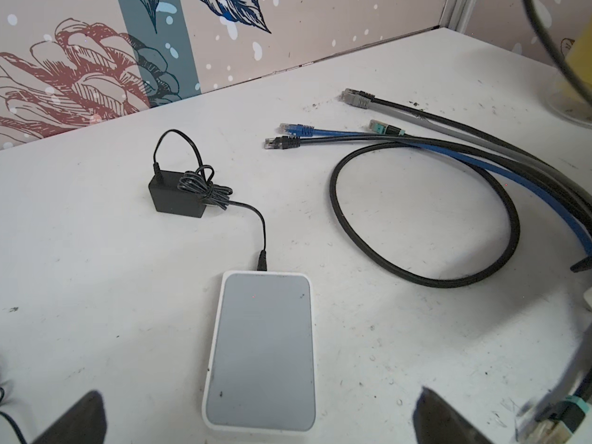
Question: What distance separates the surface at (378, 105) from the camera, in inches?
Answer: Maybe 18.3 inches.

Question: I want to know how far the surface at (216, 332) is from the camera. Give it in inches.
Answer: 8.5 inches or so.

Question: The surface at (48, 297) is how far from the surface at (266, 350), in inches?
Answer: That's roughly 7.6 inches.

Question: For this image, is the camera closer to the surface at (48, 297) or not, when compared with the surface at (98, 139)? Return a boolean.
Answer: true

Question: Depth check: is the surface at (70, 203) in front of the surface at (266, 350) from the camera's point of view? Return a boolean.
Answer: false

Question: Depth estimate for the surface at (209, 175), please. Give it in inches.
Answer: About 14.0 inches from the camera.

